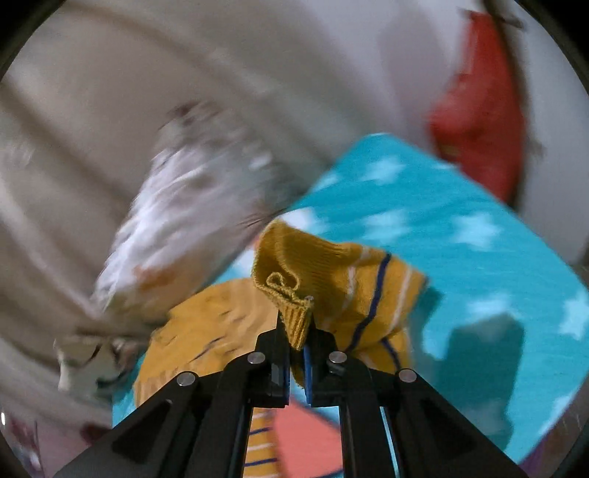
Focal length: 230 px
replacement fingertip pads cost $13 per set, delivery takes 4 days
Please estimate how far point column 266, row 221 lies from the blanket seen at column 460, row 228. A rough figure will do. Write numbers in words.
three hundred fourteen millimetres

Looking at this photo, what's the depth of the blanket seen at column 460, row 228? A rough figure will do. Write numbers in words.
two hundred three millimetres

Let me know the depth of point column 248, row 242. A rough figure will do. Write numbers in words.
four hundred nine millimetres

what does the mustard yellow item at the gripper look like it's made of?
It seems to be made of knitted fabric.

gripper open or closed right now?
Closed, or nearly so

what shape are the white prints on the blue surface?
Five-pointed stars

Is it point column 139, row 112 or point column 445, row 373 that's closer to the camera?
point column 445, row 373

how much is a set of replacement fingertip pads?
A set of replacement fingertip pads costs $13.

